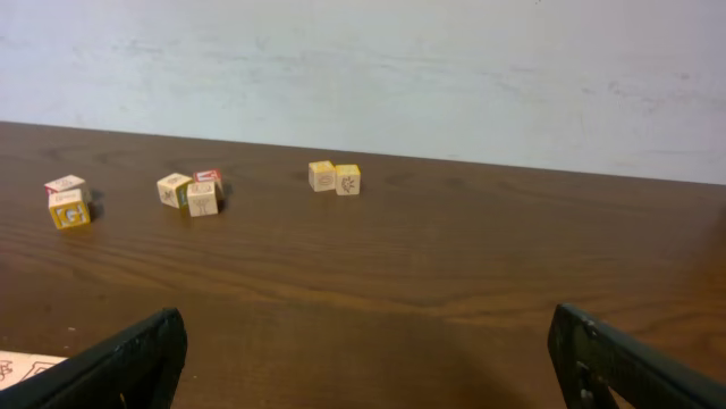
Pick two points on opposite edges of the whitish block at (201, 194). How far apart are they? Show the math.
True size ≈ 3.8 cm
Edge pixels: (200, 182), (204, 215)
Size in pixels = sqrt((204 - 200)^2 + (215 - 182)^2) = 33 px
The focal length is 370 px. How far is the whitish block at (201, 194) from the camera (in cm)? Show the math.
Depth = focal length * true size / size in pixels = 370 * 3.8 / 33 = 42.6 cm
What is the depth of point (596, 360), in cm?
7.7
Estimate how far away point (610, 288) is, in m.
0.359
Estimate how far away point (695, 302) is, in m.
0.348
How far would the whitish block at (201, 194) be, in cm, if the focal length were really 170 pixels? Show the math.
Depth = focal length * true size / size in pixels = 170 * 3.8 / 33 = 19.6 cm
